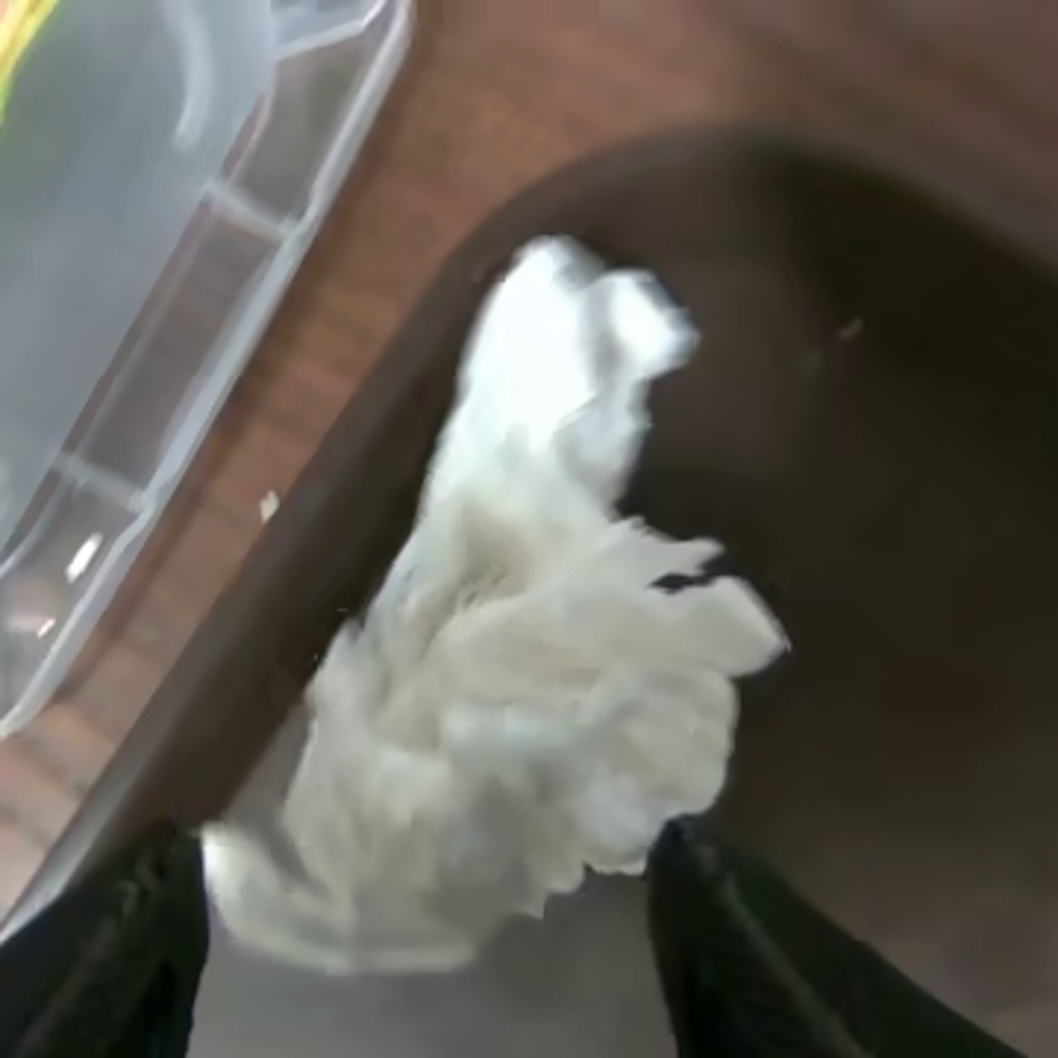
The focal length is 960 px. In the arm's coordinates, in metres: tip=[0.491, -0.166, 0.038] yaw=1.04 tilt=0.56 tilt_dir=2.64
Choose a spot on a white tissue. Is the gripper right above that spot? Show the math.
White tissue: pixel (492, 789)
Going straight down, the gripper lands at: (411, 852)
Error right in the picture ≈ 0.008 m
Error up in the picture ≈ 0.007 m
Picture right, in the arm's axes = (cos(yaw), sin(yaw)) = (cos(1.04), sin(1.04)) = (0.506, 0.862)
Picture up, in the arm's axes = (-sin(yaw), cos(yaw)) = (-0.862, 0.506)
Move = error right × picture right + error up × picture up = 0.008 × (0.506, 0.862) + 0.007 × (-0.862, 0.506) = (-0.002, 0.010) m
Target = tip + move = (0.491, -0.166) + (-0.002, 0.010) = (0.489, -0.156) m
Distance to move = √((-0.002)² + 0.010²) = 0.010 m
Lined up (within 0.02 m)? 0.010 < 0.02, so yes
